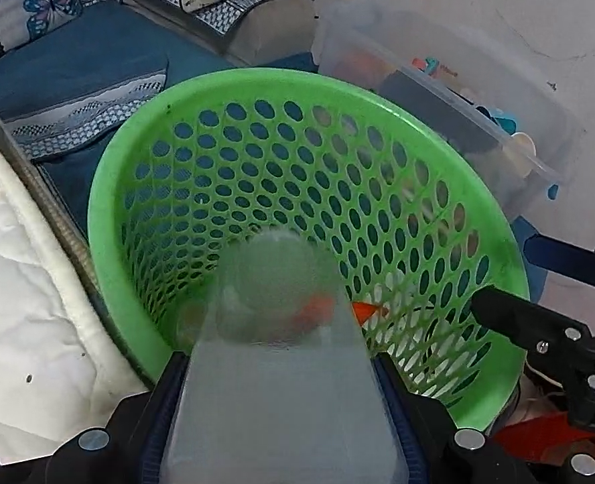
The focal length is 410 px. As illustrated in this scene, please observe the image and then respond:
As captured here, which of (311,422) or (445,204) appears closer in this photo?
(311,422)

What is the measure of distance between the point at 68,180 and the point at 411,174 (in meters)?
0.50

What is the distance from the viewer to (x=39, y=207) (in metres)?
0.19

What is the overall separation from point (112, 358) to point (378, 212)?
0.858 ft

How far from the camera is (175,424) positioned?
85 millimetres

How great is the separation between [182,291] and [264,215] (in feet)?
0.38

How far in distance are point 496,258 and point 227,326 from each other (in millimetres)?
221

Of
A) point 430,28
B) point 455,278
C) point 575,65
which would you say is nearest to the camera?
point 455,278

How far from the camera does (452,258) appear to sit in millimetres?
305

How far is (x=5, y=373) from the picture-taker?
0.13 meters

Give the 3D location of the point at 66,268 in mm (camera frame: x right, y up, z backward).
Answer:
(-103, -11, -164)

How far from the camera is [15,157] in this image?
0.678 ft

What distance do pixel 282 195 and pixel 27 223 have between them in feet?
0.77

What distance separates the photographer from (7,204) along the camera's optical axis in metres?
0.17

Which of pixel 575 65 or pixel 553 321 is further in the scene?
pixel 575 65

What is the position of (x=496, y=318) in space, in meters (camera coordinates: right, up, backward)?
(0.083, -0.031, -0.155)

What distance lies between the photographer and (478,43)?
690mm

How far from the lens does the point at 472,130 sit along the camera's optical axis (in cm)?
50.3

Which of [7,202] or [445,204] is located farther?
[445,204]

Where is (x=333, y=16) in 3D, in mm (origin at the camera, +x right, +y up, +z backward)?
(56, 332, -543)

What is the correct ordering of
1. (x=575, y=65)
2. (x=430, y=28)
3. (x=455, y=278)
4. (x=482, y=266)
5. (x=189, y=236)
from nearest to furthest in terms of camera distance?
(x=482, y=266)
(x=455, y=278)
(x=189, y=236)
(x=575, y=65)
(x=430, y=28)

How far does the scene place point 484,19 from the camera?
655 mm

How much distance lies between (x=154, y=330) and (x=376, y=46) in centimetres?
49.1
